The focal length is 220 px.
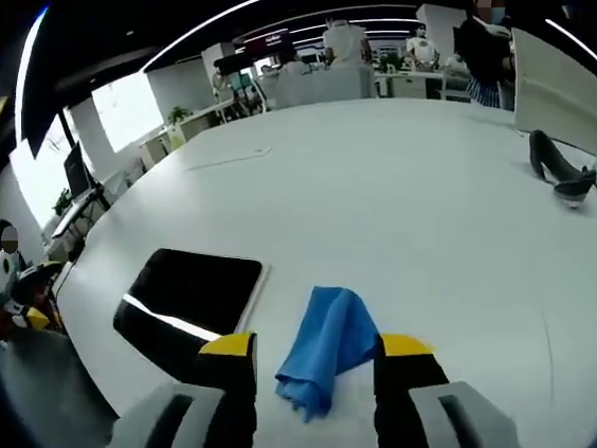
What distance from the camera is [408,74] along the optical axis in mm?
2175

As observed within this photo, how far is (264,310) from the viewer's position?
19.8 cm

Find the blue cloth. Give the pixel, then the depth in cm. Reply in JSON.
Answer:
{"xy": [330, 343], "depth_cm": 13.9}

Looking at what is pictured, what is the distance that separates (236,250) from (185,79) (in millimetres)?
5972

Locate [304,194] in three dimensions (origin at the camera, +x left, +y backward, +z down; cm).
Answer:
(-0.9, -33.8, -4.5)

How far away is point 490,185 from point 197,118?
4.370 meters

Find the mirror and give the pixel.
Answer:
[192,297]

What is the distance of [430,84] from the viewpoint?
212.9cm

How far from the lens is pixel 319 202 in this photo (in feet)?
1.028

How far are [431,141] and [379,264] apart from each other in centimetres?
36.6

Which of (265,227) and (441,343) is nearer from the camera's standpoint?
(441,343)

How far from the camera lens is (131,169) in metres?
3.630

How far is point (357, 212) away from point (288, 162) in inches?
8.82

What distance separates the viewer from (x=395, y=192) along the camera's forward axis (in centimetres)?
29.4

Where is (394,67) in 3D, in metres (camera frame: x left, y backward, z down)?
(-1.339, -2.383, -2.260)

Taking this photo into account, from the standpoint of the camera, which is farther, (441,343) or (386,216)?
(386,216)

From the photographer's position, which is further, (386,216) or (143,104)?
(143,104)

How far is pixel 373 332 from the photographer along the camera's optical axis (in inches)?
6.03

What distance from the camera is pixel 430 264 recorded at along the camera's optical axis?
0.192 meters
